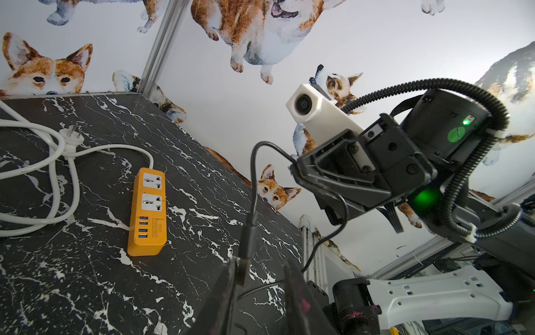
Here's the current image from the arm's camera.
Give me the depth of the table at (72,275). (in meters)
Looks like 0.243 meters.
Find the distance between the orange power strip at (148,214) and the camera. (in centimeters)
32.6 centimeters.
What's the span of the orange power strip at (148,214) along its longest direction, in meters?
Estimated 0.159 meters.
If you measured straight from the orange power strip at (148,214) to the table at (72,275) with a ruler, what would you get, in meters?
approx 0.110 meters
